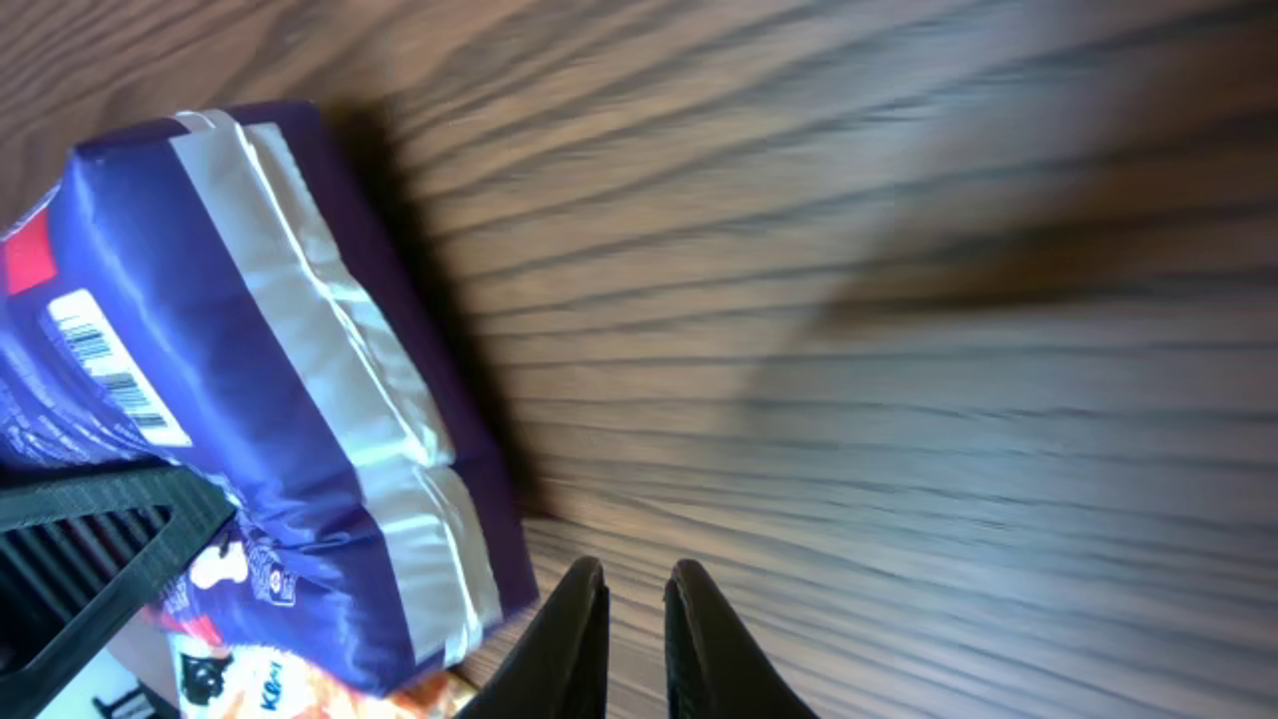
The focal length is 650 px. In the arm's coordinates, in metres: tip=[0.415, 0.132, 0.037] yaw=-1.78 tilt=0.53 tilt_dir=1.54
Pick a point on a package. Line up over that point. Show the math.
Package: pixel (220, 342)
Going straight down, the gripper lands at: (744, 438)
Offset right in the picture ~ -0.090 m
Offset up in the picture ~ 0.019 m
Picture right, in the arm's axes = (cos(yaw), sin(yaw)) = (cos(-1.78), sin(-1.78)) = (-0.208, -0.978)
Picture up, in the arm's axes = (-sin(yaw), cos(yaw)) = (0.978, -0.208)
Move = offset right * picture right + offset up * picture up = -0.090 * (-0.208, -0.978) + 0.019 * (0.978, -0.208) = (0.037, 0.084) m
Goal = tip + move = (0.415, 0.132) + (0.037, 0.084) = (0.452, 0.216) m
Length of the move = sqrt(0.037**2 + 0.084**2) = 0.092 m
Lined up to begin with (within 0.02 m)? 0.092 >= 0.02, so no
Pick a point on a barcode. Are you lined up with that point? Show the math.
Barcode: pixel (94, 346)
Going straight down, the gripper lands at: (744, 438)
Offset right in the picture ~ -0.120 m
Offset up in the picture ~ 0.014 m
Picture right, in the arm's axes = (cos(yaw), sin(yaw)) = (cos(-1.78), sin(-1.78)) = (-0.208, -0.978)
Picture up, in the arm's axes = (-sin(yaw), cos(yaw)) = (0.978, -0.208)
Move = offset right * picture right + offset up * picture up = -0.120 * (-0.208, -0.978) + 0.014 * (0.978, -0.208) = (0.039, 0.114) m
Goal = tip + move = (0.415, 0.132) + (0.039, 0.114) = (0.454, 0.246) m
Length of the move = sqrt(0.039**2 + 0.114**2) = 0.120 m
Lined up (within 0.02 m)? 0.120 >= 0.02, so no
